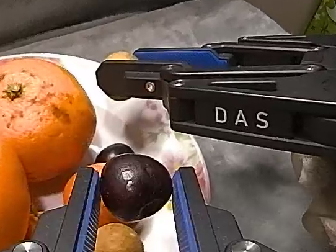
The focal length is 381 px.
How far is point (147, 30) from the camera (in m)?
0.354
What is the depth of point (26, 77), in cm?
19.3
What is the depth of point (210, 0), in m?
0.424
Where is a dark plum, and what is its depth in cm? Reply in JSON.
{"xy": [136, 187], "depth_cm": 11.7}
